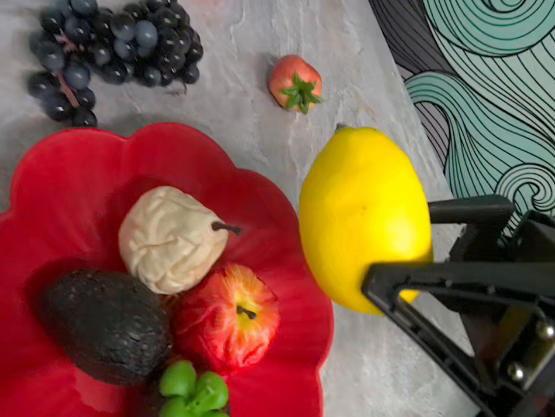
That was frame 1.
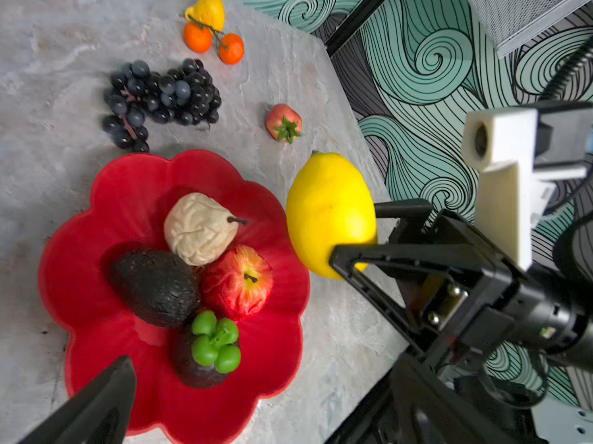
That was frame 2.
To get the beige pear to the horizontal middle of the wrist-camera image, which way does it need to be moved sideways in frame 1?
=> right
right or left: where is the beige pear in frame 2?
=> left
